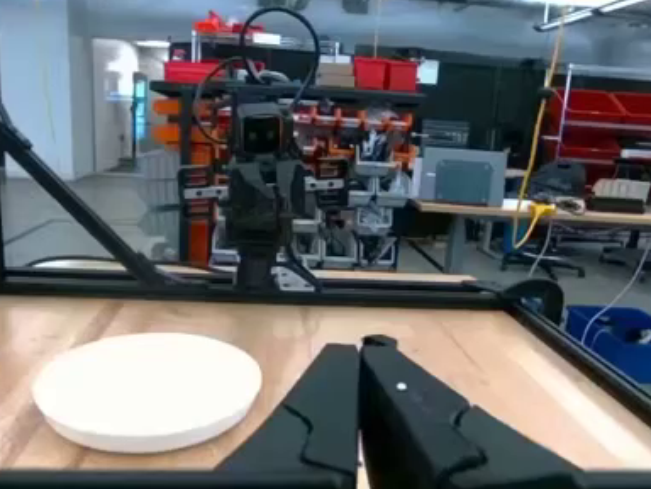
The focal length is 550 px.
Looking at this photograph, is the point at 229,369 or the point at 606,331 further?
the point at 606,331

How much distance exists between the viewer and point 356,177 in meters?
2.289

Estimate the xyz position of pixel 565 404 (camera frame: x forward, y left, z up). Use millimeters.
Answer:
(523, -226, -152)

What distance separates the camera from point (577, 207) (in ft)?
8.079

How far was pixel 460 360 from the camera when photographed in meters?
0.605

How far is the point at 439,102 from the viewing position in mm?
3905

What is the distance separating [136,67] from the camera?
458.3cm

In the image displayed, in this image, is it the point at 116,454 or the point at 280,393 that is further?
the point at 280,393

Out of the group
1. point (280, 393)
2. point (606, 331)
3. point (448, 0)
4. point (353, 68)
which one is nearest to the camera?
point (280, 393)

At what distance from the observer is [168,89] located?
2513 mm

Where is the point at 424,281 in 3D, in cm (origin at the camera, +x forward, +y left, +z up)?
(85.5, -15.2, -5.7)

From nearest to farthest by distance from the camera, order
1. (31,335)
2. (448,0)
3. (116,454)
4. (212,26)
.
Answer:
(116,454)
(31,335)
(212,26)
(448,0)

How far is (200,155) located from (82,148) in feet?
8.466

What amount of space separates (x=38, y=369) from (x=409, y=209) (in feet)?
6.924

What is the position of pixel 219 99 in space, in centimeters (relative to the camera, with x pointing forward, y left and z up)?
(242.8, 47.1, 63.9)

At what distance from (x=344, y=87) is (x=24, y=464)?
2008 mm

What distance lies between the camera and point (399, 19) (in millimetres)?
4630

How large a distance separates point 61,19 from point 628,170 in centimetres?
444.1

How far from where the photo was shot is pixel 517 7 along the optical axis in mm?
4640

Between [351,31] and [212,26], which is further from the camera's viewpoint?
[351,31]

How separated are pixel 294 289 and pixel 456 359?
0.810 ft

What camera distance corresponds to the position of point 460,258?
2.685 m

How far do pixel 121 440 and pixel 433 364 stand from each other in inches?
13.30
